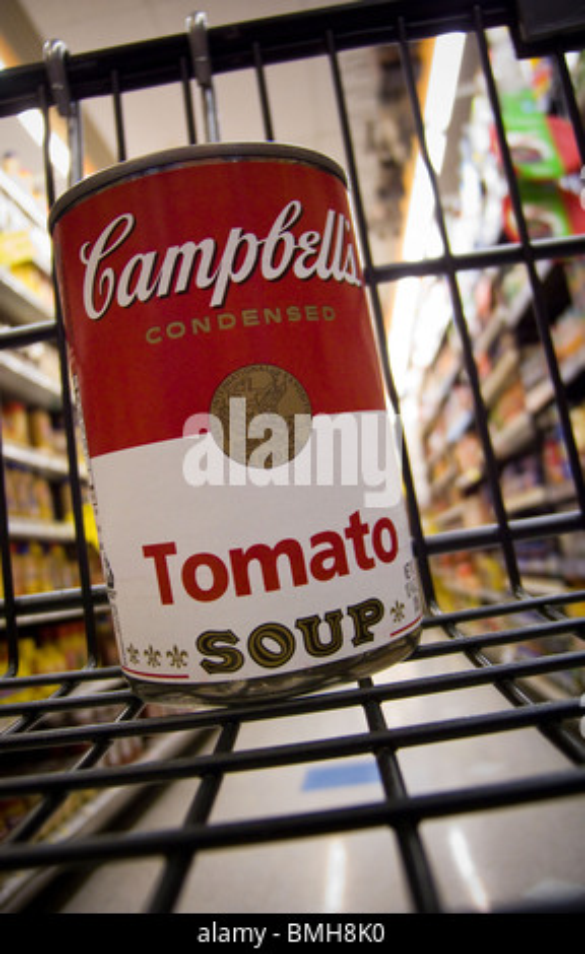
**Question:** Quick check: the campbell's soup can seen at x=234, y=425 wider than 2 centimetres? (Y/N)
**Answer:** Y

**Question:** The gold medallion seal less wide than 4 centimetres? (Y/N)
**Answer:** Y

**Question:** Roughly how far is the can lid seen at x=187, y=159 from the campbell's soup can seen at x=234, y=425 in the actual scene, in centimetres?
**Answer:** Estimated: 5.6 centimetres.

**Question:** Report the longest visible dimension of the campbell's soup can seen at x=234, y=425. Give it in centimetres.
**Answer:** 11.1 centimetres end to end.

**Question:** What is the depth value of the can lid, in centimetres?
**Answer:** Close to 15.4 centimetres.

